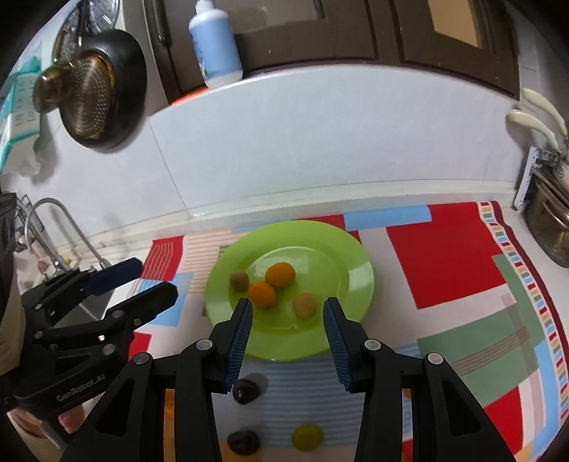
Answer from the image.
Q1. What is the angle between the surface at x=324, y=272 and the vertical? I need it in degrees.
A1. about 86°

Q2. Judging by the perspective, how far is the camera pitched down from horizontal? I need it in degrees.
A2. about 39°

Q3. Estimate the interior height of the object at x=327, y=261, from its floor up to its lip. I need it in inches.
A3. about 0.6 in

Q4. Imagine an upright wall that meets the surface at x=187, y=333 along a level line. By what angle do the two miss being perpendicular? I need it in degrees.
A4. about 0°

